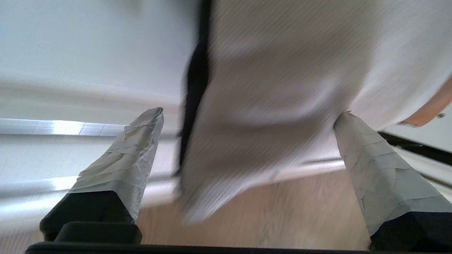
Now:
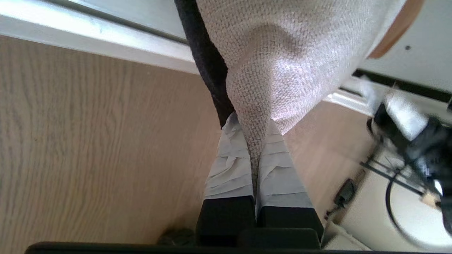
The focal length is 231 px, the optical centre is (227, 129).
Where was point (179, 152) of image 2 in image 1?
[212, 242]
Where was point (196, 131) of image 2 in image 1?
[228, 217]
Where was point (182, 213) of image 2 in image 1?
out of view
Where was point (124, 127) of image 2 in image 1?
[159, 233]
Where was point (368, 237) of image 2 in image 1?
out of view
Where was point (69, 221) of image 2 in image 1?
out of view
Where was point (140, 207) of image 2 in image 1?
out of view
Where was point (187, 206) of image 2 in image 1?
out of view
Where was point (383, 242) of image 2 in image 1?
out of view
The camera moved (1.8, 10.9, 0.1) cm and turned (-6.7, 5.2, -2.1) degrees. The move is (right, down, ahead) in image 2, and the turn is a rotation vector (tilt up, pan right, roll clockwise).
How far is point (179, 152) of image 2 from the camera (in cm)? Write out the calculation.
In image 1: (212, 242)
Lens distortion: small
With the camera's turn undone = (212, 242) rotated by (6.7, -5.2, 2.1) degrees = (188, 210)
Shift in y = 210 - 152 = 58 px
Pixels from centre = 210 - 129 = 81 px
Depth = (focal length * move down - pixels from centre * move ahead) / shift = (231 * 10.9 - 81 * 0.1) / 58 = (2517.9 - 8.1) / 58 = 2509.8 / 58 = 43.3 cm
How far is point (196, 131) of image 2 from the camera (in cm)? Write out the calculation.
In image 1: (228, 217)
Lens distortion: small
With the camera's turn undone = (228, 217) rotated by (6.7, -5.2, 2.1) degrees = (205, 187)
Shift in y = 187 - 131 = 56 px
Pixels from centre = 187 - 129 = 58 px
Depth = (focal length * move down - pixels from centre * move ahead) / shift = (231 * 10.9 - 58 * 0.1) / 56 = (2517.9 - 5.8) / 56 = 2512.1 / 56 = 44.9 cm
